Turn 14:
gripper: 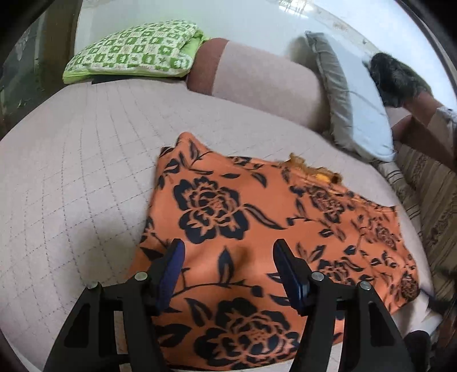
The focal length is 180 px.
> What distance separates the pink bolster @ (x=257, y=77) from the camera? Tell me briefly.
Roughly 491 millimetres from the viewpoint.
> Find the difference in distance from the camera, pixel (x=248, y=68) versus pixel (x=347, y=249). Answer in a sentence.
It's 285 millimetres deeper.
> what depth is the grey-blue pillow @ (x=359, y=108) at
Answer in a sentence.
The camera is 422 millimetres from the grey-blue pillow @ (x=359, y=108).
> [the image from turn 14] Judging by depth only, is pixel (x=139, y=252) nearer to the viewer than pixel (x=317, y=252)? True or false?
true
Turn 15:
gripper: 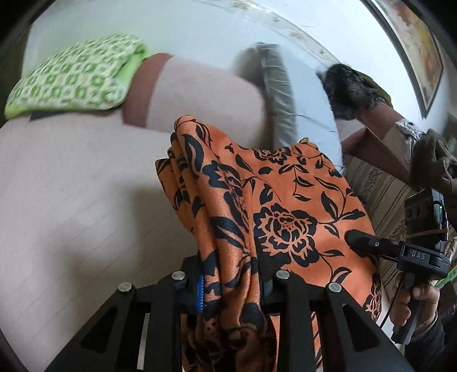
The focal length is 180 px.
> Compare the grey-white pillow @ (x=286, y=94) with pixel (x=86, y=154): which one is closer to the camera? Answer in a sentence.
Pixel (x=86, y=154) is closer.
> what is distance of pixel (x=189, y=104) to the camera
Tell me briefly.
490 millimetres, roughly.
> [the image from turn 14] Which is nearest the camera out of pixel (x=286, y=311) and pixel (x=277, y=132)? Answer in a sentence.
Pixel (x=286, y=311) is closer.
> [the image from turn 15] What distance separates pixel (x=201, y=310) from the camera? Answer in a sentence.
It's roughly 70 millimetres from the lens.
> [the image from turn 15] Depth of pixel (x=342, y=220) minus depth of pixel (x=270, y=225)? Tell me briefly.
Around 25 millimetres deeper.
